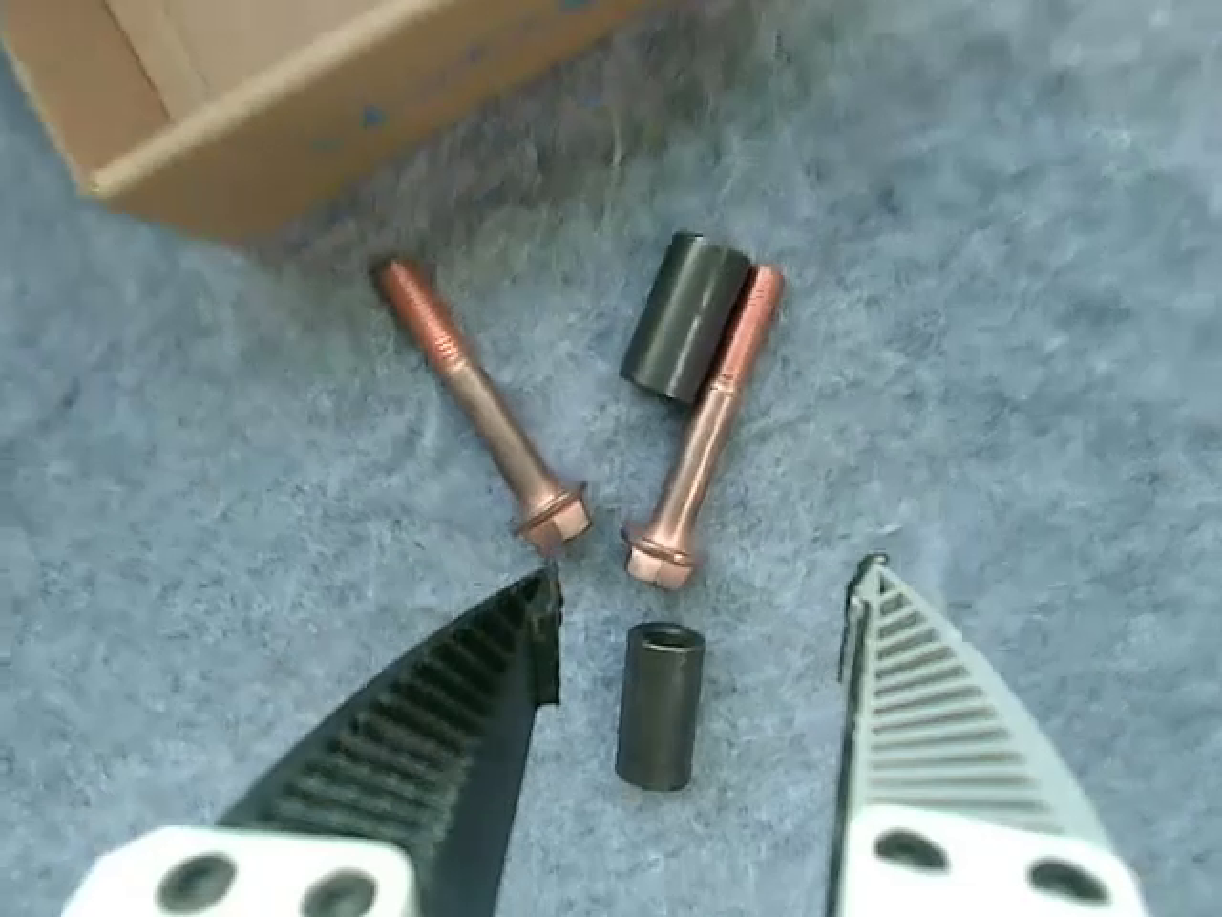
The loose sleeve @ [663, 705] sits 19 cm from the camera.
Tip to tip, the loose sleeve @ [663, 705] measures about 4 cm.
